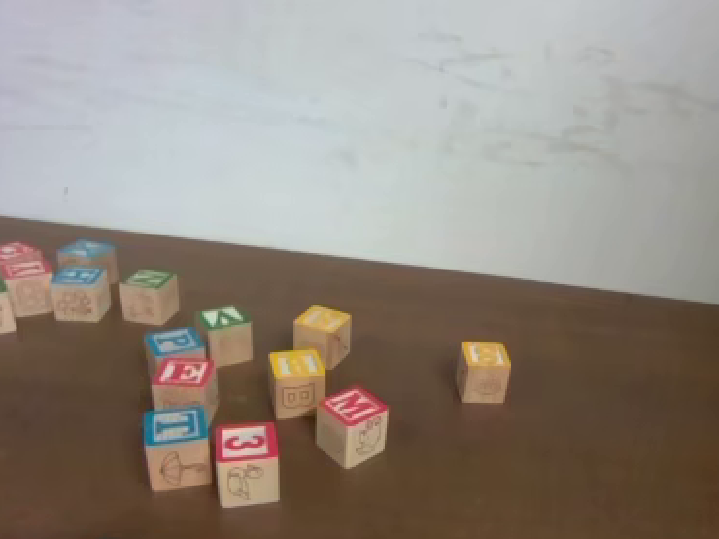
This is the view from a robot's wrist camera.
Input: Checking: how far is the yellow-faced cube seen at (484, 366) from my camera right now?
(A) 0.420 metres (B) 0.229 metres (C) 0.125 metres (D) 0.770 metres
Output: (A) 0.420 metres
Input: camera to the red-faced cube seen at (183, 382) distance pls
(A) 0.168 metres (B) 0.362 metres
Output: (B) 0.362 metres
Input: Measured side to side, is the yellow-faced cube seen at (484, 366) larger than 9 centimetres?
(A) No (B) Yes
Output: (A) No
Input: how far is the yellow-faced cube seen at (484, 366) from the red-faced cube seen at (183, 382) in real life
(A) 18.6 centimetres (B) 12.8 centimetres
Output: (A) 18.6 centimetres
